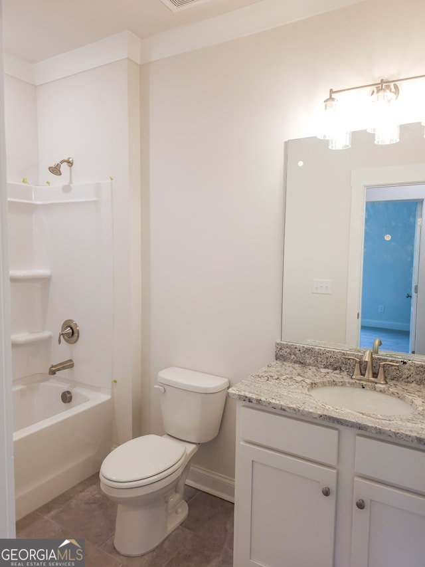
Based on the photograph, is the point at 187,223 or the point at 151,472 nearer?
the point at 151,472

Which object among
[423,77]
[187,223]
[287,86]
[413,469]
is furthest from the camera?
[187,223]

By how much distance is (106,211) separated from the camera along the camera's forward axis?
2475 mm

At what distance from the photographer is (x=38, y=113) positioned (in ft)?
9.05

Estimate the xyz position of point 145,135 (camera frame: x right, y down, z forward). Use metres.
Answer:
(-0.43, -0.94, 2.43)

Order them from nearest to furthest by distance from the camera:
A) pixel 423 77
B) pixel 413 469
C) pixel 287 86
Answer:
pixel 413 469 < pixel 423 77 < pixel 287 86

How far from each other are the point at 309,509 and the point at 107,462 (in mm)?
952

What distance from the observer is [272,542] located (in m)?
1.52

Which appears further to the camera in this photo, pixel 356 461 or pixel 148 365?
pixel 148 365

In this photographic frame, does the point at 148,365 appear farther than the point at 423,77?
Yes

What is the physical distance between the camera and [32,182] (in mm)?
2793

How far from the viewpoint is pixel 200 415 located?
210 centimetres

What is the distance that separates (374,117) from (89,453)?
97.8 inches

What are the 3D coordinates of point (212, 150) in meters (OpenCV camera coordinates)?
(0.00, -0.77, 2.18)

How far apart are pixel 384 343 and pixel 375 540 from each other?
808 mm

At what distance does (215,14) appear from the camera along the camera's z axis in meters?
2.06

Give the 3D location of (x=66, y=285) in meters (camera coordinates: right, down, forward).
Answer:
(-1.04, 0.01, 2.70)

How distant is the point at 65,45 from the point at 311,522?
2.93m

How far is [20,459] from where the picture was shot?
2031 mm

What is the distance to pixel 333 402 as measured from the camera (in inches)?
64.3

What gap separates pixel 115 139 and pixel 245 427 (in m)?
1.89

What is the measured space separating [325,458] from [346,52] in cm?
177

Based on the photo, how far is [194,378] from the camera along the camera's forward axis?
85.8 inches
